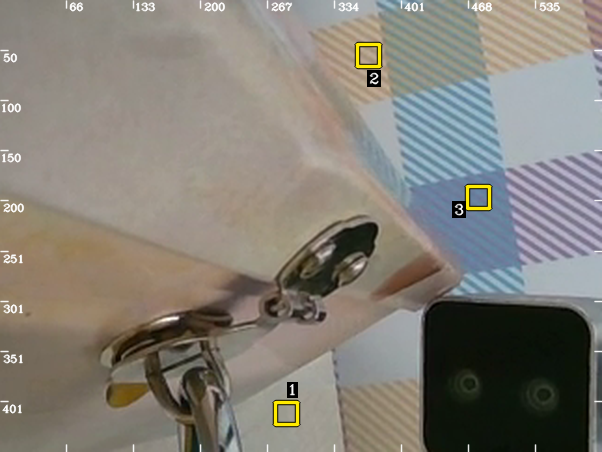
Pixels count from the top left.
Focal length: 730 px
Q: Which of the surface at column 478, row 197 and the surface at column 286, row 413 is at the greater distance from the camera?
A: surface at column 478, row 197
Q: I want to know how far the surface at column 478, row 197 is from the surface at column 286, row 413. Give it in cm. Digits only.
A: 30.0
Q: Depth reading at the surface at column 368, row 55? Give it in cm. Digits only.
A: 73.1
